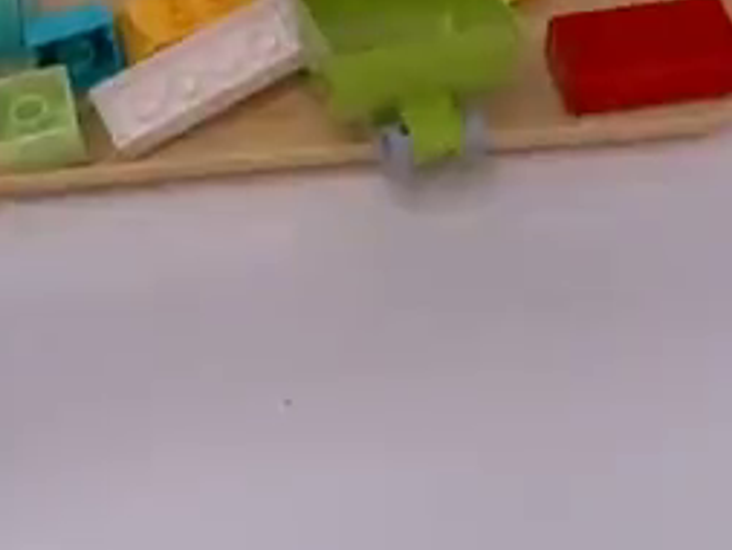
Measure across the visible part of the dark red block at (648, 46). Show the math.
Real size ~ 3.8 cm
Edge pixels: (643, 4), (656, 104)
Size in the image = sqrt((656 - 643)**2 + (104 - 4)**2) = 101 px
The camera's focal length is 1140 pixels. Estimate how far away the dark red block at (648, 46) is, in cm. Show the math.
Distance = focal length * real size / size in the image = 1140 * 3.8 / 101 = 42.9 cm
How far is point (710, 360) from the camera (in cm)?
34.9
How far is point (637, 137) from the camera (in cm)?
40.2
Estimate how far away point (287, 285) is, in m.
0.38
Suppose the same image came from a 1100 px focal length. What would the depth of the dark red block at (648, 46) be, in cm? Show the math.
Distance = focal length * real size / size in the image = 1100 * 3.8 / 101 = 41.4 cm
